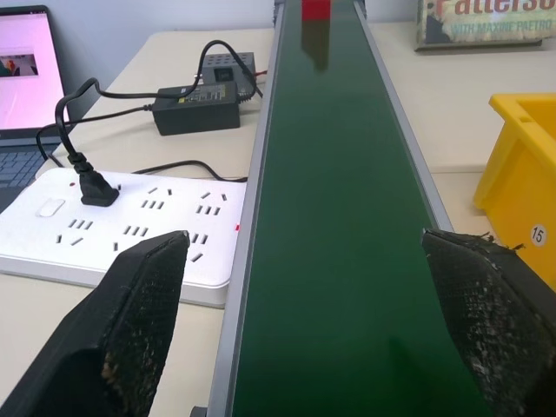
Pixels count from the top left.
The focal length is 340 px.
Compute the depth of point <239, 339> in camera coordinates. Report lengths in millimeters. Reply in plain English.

The camera depth at point <239, 339> is 122 mm.

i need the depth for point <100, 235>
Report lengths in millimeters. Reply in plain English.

Looking through the camera, point <100, 235> is about 221 mm away.

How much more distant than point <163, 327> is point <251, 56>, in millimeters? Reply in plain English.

Seen from the camera, point <251, 56> lies further off than point <163, 327> by about 327 mm.

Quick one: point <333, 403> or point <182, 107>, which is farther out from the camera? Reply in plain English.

Of point <182, 107> and point <333, 403>, the camera is farther from point <182, 107>.

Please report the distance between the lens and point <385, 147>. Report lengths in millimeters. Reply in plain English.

Relative to the camera, point <385, 147> sits at a depth of 196 mm.

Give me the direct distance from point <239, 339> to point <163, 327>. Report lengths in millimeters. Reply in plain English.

The actual distance between point <239, 339> and point <163, 327> is close to 48 mm.

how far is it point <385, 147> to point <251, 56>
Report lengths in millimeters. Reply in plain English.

A string stretched from point <385, 147> to point <251, 56> would measure 274 mm.

